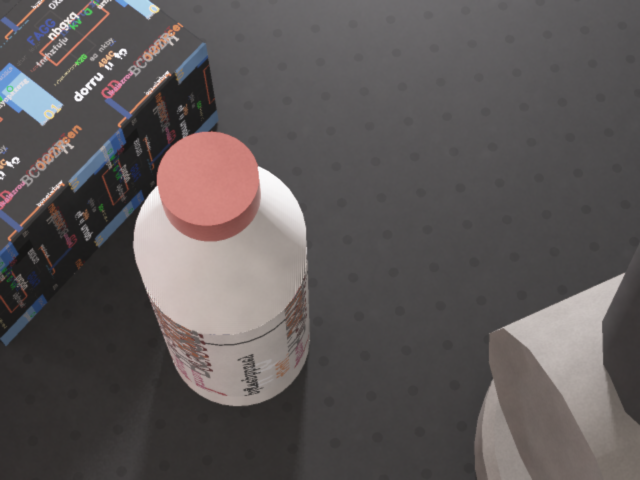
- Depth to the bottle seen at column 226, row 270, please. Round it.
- 0.42 m
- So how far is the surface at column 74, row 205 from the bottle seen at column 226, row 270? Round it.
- 0.12 m
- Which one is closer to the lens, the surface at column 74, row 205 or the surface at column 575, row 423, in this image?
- the surface at column 575, row 423
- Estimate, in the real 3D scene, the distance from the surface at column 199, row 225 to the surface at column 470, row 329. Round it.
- 0.19 m
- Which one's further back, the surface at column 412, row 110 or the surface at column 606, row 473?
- the surface at column 412, row 110
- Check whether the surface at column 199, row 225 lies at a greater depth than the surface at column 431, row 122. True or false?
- false
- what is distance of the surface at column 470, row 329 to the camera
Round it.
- 0.55 m
